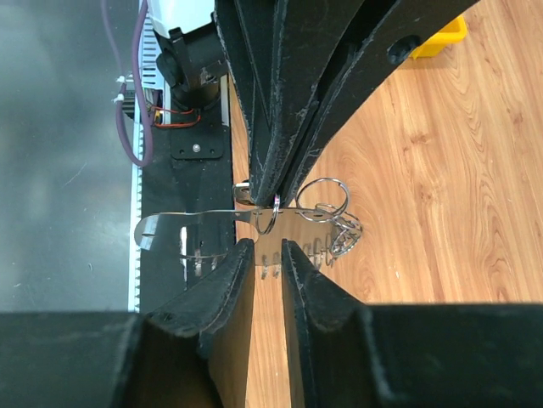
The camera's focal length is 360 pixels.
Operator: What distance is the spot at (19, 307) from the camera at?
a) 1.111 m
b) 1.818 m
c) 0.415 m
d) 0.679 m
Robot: c
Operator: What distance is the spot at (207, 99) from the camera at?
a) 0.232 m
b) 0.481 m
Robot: b
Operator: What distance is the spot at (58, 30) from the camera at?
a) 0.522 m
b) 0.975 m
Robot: a
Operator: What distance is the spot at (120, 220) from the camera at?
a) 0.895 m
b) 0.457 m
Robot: b
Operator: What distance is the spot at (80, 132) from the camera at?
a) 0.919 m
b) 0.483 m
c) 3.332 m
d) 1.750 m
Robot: b
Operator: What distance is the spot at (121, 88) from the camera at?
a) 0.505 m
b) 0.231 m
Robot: a
